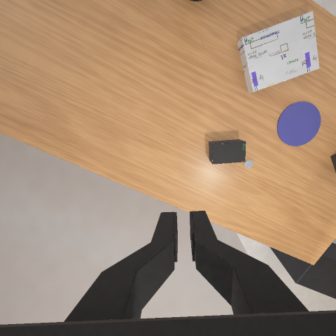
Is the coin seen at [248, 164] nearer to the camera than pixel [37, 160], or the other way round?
coin seen at [248, 164]
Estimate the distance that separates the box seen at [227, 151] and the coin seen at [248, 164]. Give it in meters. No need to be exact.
0.09
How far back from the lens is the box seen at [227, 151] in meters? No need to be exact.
0.37
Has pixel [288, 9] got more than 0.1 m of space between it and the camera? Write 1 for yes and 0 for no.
1
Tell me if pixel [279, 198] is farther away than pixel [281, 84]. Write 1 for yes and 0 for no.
1
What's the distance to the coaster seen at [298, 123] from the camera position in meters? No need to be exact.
0.39
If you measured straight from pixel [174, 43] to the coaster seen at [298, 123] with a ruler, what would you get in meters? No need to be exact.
0.32
